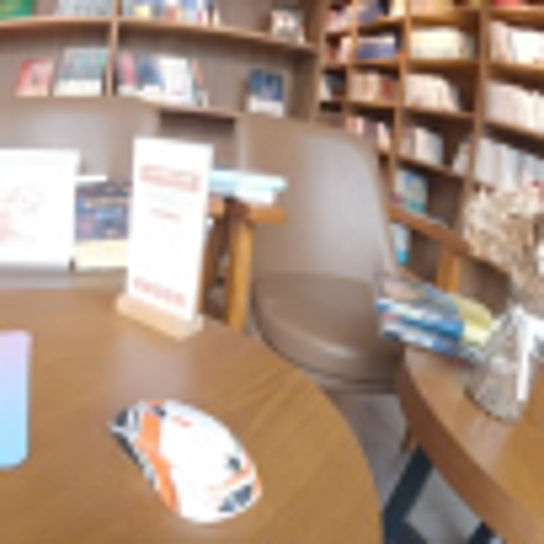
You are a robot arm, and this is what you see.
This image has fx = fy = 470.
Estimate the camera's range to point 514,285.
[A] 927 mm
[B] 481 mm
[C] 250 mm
B
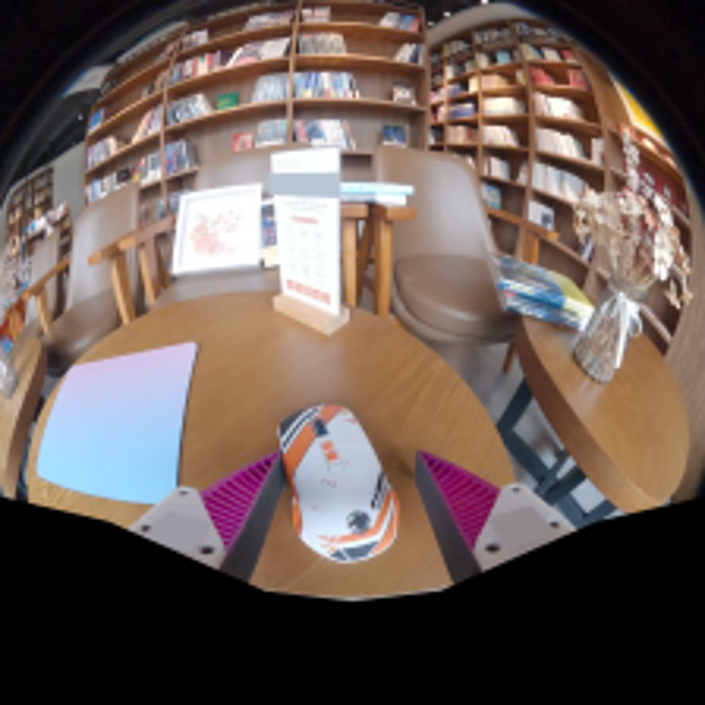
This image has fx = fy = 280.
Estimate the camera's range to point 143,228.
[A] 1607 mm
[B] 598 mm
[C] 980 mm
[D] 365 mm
B
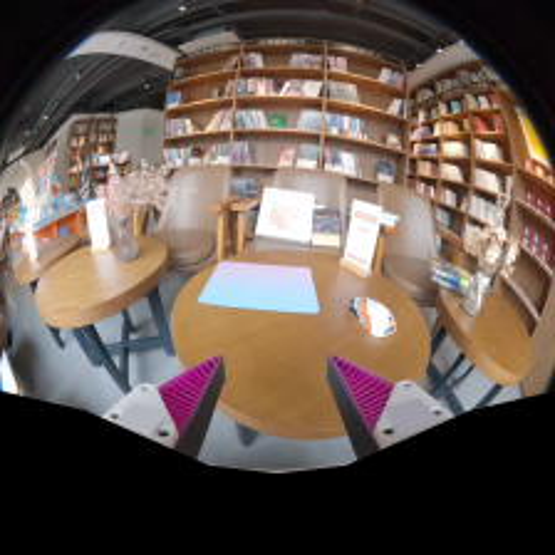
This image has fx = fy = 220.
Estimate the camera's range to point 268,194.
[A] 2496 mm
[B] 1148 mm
B
